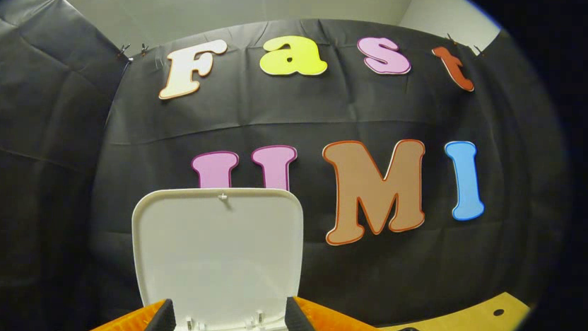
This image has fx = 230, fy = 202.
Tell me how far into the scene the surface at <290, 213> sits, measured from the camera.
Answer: 25.4 cm
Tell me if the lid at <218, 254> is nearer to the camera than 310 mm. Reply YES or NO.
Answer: YES
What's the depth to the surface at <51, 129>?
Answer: 33.5 cm
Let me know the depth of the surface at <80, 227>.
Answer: 44.5 cm
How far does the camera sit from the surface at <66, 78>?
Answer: 36.9 cm
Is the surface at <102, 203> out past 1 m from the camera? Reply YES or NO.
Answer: NO
